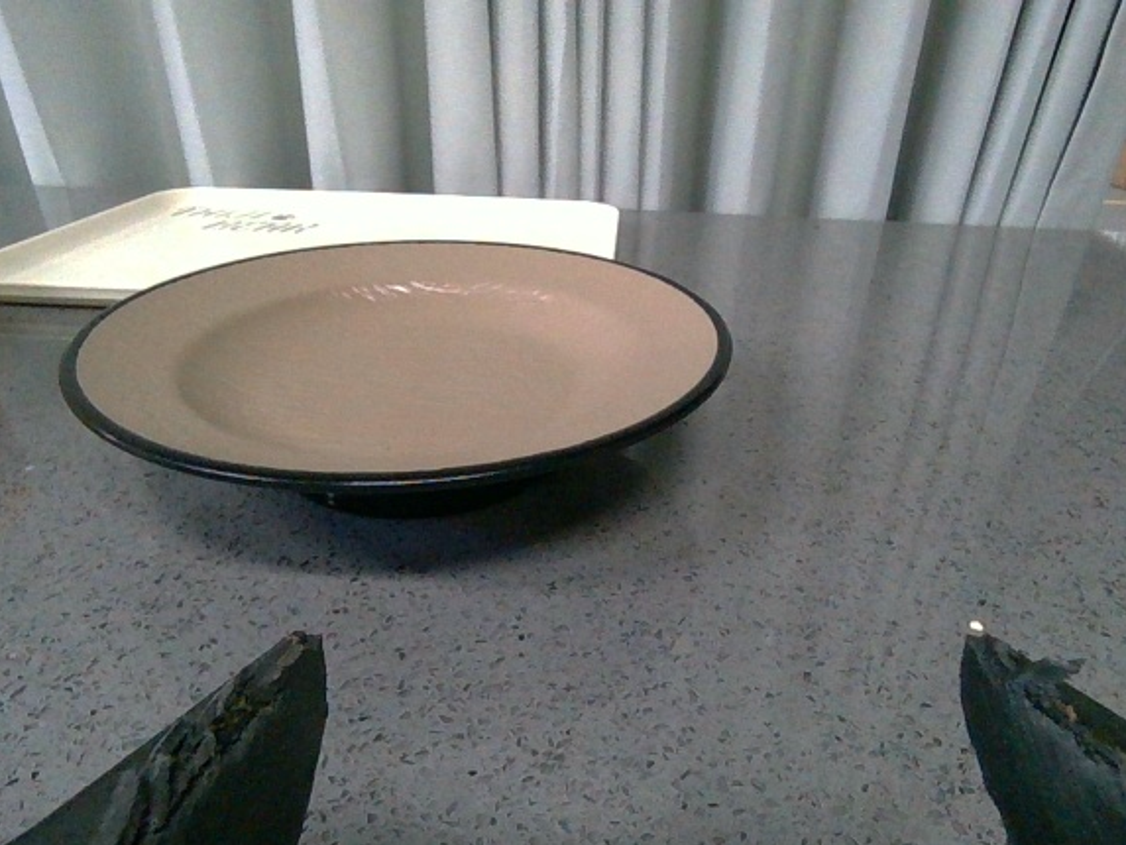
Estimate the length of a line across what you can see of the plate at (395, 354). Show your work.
True size: about 19.9 cm
Edges: (59, 377), (724, 377)
Apparent size = 724 - 59 = 665 px
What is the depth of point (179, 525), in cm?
25.6
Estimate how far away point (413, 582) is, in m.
0.232
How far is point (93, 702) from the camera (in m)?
0.189
